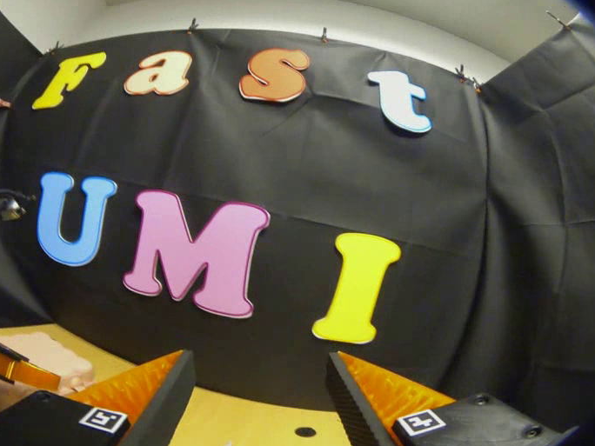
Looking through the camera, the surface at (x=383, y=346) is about 62 centimetres away.
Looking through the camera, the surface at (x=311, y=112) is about 70 centimetres away.
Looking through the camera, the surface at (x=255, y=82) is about 72 centimetres away.
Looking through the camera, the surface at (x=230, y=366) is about 64 centimetres away.
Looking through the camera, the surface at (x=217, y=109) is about 70 centimetres away.
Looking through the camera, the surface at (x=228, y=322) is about 64 centimetres away.
